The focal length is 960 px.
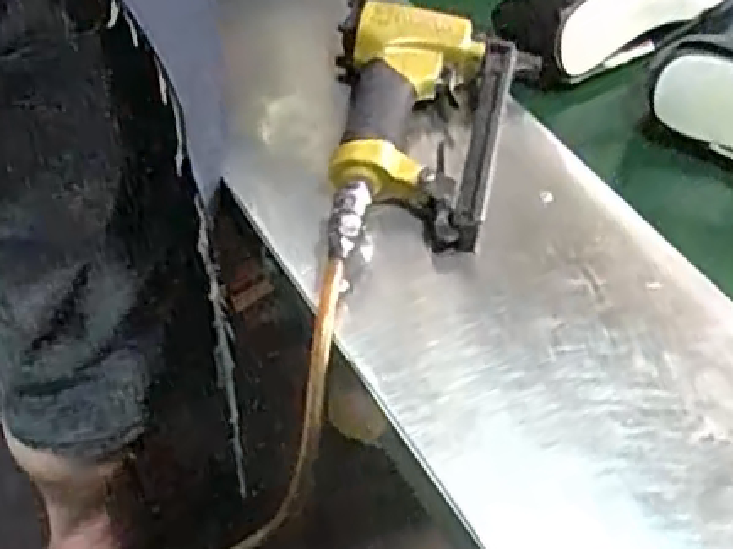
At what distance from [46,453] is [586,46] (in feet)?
2.02

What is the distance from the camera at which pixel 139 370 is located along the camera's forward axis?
85.2cm

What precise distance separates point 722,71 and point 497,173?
0.18 meters

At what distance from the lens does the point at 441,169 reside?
2.047 ft

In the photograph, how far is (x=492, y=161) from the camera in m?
0.63

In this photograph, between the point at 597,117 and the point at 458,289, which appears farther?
the point at 597,117

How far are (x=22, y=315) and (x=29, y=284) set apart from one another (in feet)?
0.11

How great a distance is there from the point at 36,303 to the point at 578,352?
0.47 m

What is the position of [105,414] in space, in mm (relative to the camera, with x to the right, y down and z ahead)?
(-236, 127, 881)

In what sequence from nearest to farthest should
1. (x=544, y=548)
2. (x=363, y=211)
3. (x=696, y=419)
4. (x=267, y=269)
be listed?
(x=544, y=548)
(x=696, y=419)
(x=363, y=211)
(x=267, y=269)

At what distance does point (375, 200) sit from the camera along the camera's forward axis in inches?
24.35

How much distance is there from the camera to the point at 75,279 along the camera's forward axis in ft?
2.60

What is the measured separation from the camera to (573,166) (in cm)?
65.5

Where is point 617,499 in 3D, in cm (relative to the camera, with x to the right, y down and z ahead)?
(12.8, 11.4, 48.7)

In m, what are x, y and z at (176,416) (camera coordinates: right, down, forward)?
(-0.178, 0.133, 0.912)

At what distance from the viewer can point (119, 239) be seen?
76.8 centimetres

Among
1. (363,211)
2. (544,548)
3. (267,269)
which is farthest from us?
(267,269)

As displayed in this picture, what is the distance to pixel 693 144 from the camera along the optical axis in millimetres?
704

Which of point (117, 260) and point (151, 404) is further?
point (151, 404)

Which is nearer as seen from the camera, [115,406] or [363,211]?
[363,211]

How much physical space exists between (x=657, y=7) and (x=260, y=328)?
0.43 m

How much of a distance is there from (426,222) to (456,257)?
0.098 ft

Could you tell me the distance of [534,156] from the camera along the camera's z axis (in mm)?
665
